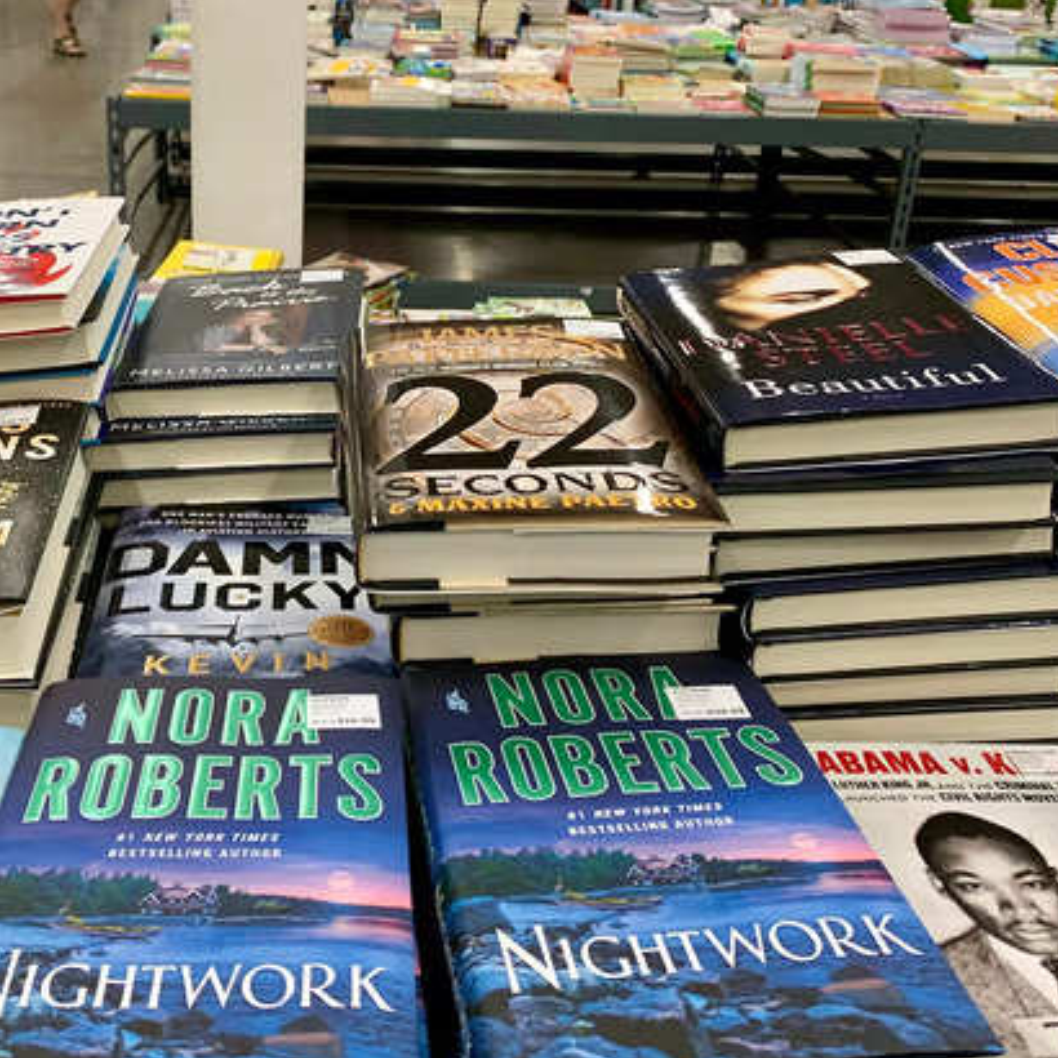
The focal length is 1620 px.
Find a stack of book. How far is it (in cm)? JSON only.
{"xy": [876, 489], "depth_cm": 67.6}
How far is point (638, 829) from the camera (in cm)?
59.7
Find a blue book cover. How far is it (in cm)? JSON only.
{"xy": [659, 883], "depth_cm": 57.4}
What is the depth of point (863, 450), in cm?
67.8
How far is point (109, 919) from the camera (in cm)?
55.3
